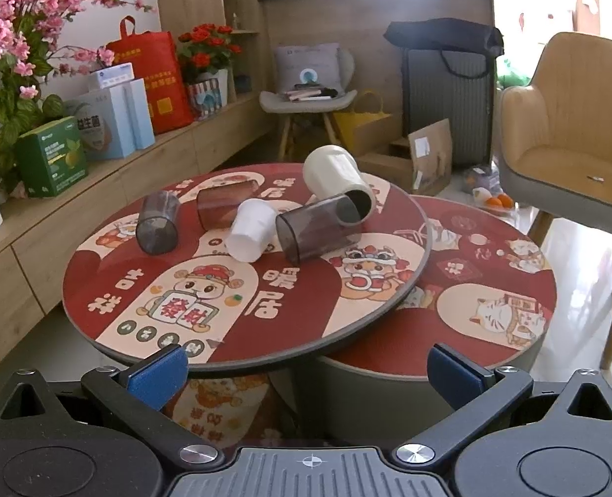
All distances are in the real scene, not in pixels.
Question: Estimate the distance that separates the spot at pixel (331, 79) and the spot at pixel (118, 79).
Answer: 1.12 m

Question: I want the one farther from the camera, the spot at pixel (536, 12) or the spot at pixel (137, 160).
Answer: The spot at pixel (536, 12)

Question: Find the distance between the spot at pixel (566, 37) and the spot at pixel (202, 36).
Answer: 1.41 m

